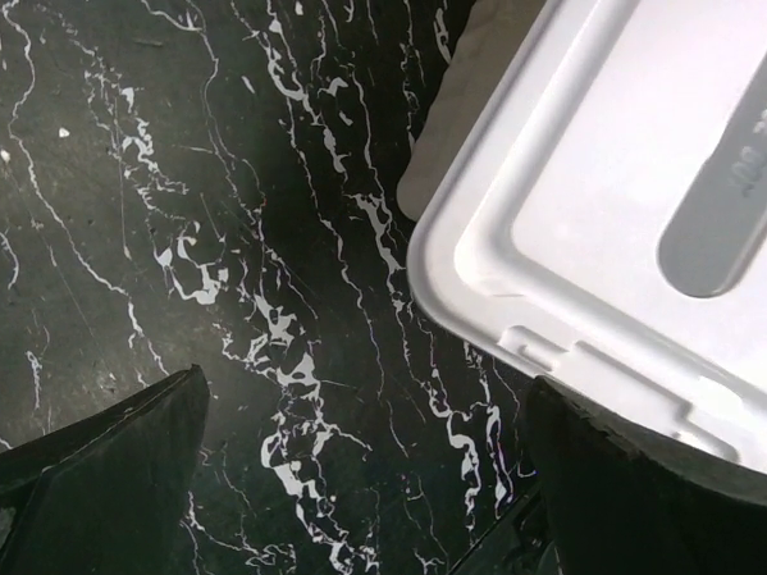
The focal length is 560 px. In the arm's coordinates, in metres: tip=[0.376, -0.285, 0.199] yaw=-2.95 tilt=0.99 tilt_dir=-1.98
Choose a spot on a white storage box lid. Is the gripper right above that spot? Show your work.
White storage box lid: at (669, 242)
Going straight down, the gripper lands at: (135, 315)
Gap right in the image: about 0.143 m
Gap up in the image: about 0.038 m
Image right, in the arm's axes = (cos(yaw), sin(yaw)) = (cos(-2.95), sin(-2.95)) = (-0.982, -0.190)
Image up, in the arm's axes = (-sin(yaw), cos(yaw)) = (0.190, -0.982)
Move = gap right * image right + gap up * image up = 0.143 * (-0.982, -0.190) + 0.038 * (0.190, -0.982) = (-0.133, -0.064) m
Goal = tip + move = (0.376, -0.285) + (-0.133, -0.064) = (0.243, -0.349) m
Distance to move = sqrt((-0.133)^2 + (-0.064)^2) = 0.148 m
Lined up (within 0.02 m)? 0.148 >= 0.02, so no
